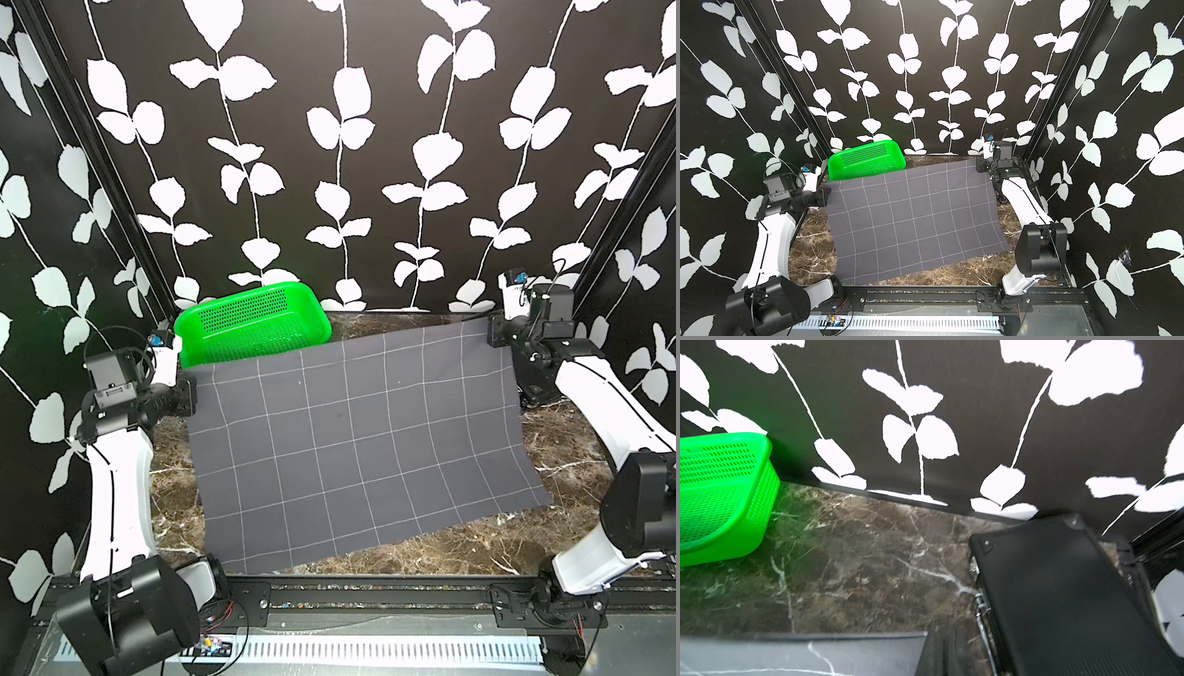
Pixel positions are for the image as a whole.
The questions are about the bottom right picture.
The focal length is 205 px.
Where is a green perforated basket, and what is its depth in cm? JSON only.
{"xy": [707, 496], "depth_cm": 47.1}
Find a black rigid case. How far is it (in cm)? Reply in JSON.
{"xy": [1064, 610], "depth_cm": 28.0}
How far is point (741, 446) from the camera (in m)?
0.42
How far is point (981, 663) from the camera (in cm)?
29.8
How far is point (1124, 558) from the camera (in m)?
0.42
